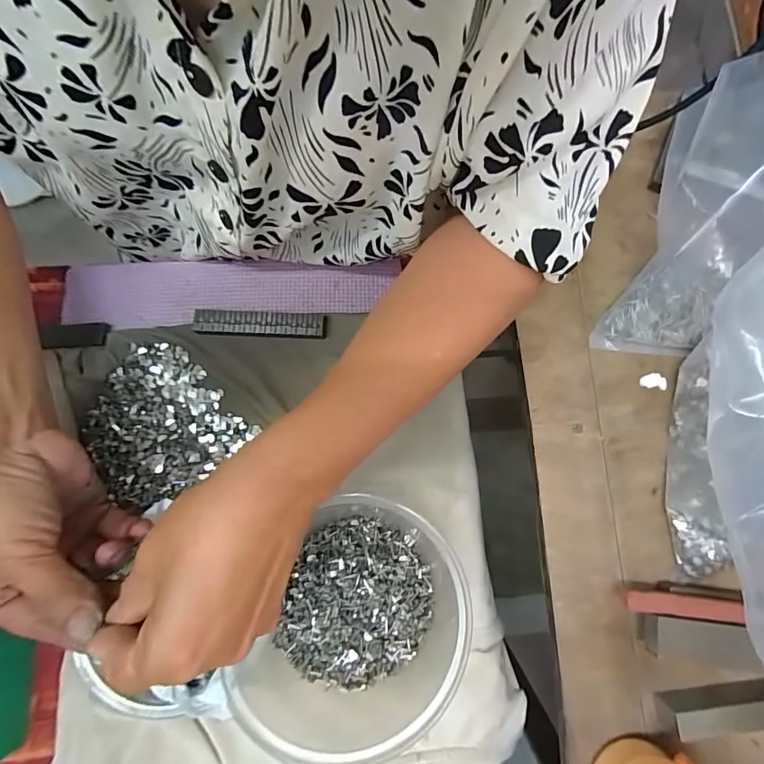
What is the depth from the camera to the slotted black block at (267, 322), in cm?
32.6
